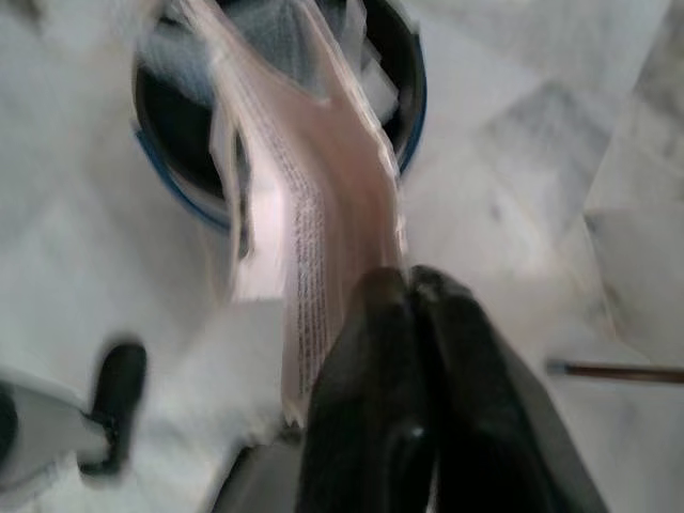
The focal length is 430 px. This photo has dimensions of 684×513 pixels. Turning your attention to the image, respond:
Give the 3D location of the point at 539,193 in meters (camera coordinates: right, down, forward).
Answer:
(0.315, -0.094, 0.696)

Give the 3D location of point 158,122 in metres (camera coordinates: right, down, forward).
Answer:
(-0.177, -0.125, 0.413)

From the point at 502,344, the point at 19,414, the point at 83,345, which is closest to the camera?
the point at 502,344

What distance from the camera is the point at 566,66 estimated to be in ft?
2.401

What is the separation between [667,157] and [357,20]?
592 mm

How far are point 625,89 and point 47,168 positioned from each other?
94.7cm

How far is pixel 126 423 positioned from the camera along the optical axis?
0.599 metres

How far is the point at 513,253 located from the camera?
26.74 inches

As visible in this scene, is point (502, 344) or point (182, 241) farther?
point (182, 241)

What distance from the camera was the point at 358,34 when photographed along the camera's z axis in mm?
442

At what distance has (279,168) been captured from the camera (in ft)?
0.491

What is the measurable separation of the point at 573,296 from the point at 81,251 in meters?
0.753

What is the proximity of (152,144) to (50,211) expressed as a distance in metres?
0.363

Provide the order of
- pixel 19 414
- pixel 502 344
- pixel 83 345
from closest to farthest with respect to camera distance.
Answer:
pixel 502 344
pixel 19 414
pixel 83 345

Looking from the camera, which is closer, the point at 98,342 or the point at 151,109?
the point at 151,109

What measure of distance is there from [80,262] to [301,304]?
0.626 m

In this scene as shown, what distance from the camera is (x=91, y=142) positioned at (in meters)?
0.670

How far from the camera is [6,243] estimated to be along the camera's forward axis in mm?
643

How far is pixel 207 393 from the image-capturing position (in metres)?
0.620

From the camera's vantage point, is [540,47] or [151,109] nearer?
[151,109]

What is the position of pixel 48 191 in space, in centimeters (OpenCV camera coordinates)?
(-45.0, -9.3, 65.6)

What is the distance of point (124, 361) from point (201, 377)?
108mm

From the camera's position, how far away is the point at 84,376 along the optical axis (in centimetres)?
61.7
